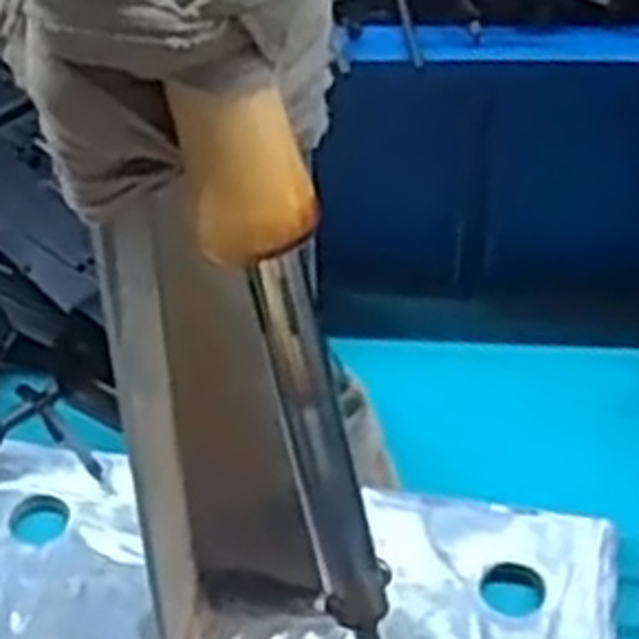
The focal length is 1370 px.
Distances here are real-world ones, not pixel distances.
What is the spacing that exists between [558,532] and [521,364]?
68 millimetres

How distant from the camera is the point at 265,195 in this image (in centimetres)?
24.1

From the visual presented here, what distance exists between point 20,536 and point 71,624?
1.43 inches

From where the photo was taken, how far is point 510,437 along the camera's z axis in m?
0.438

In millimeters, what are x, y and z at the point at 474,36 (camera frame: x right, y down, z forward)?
(45, -82, 398)

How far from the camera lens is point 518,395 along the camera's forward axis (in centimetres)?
44.6

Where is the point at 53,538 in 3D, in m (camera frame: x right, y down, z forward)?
(-0.079, 0.065, 0.409)

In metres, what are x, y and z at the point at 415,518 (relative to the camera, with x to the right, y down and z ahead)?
(0.027, 0.058, 0.411)

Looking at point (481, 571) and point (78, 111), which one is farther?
point (481, 571)

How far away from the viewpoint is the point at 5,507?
16.42 inches

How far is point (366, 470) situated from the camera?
0.428 metres

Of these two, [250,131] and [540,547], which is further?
[540,547]

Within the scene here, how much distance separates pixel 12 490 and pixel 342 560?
17.8 cm

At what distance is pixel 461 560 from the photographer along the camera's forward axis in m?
0.402

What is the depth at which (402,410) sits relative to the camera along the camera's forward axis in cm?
44.4

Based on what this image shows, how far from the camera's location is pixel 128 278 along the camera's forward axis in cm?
28.4

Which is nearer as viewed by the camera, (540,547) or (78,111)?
(78,111)

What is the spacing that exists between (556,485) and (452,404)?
0.041 metres

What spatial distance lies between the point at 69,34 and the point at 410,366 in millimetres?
248

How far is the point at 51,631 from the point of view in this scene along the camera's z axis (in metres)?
0.385

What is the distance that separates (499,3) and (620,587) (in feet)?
0.561
